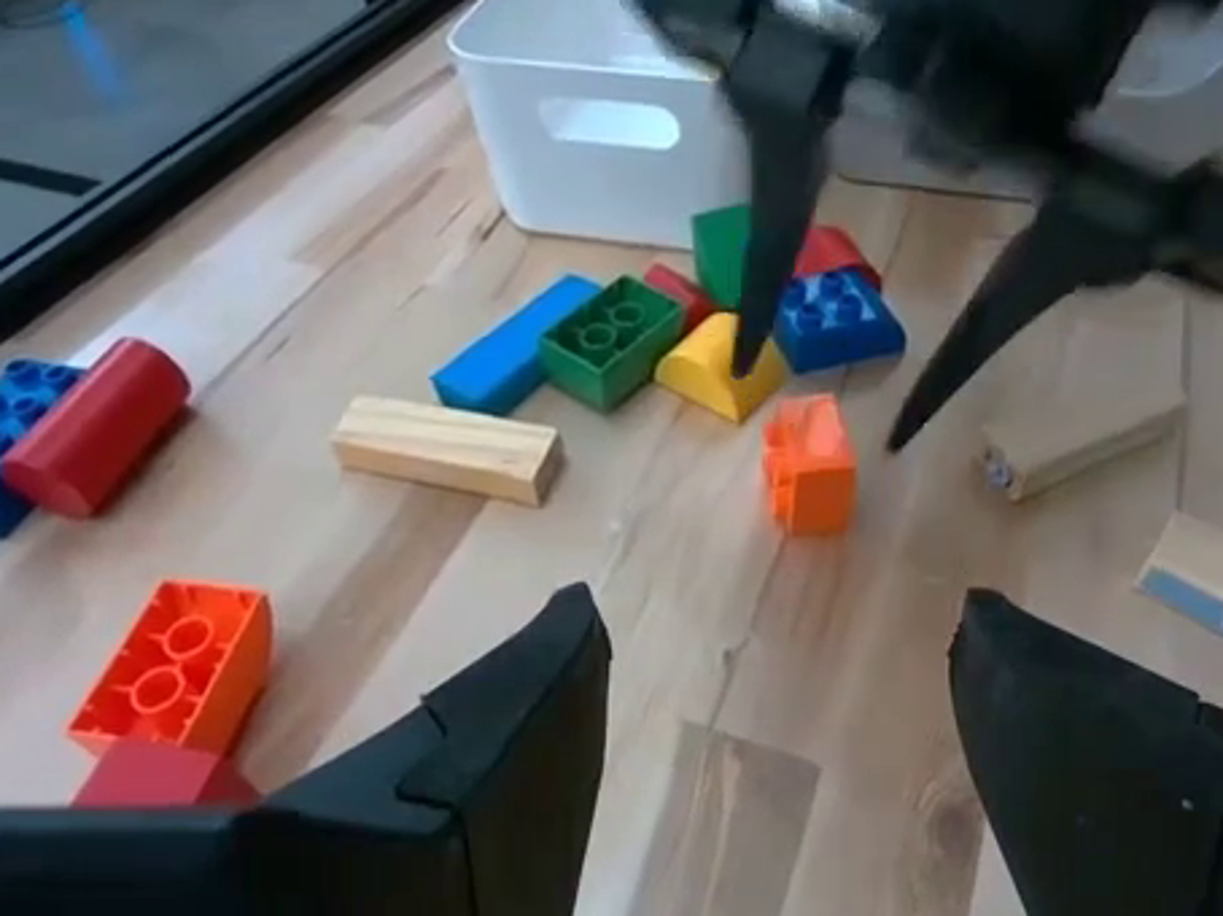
<question>Say someone nudges the red block seen at (68, 464) straight away from the middle of the picture. Would it slide left or right?</question>
<answer>left</answer>
<question>From the camera's view, which of the two is not the leftmost: the orange brick seen at (809, 453) or the red block seen at (68, 464)?</question>
<answer>the orange brick</answer>
